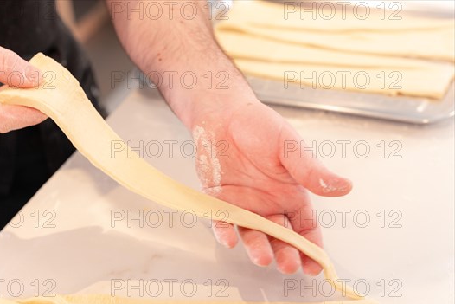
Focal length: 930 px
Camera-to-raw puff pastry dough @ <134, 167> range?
74 centimetres.
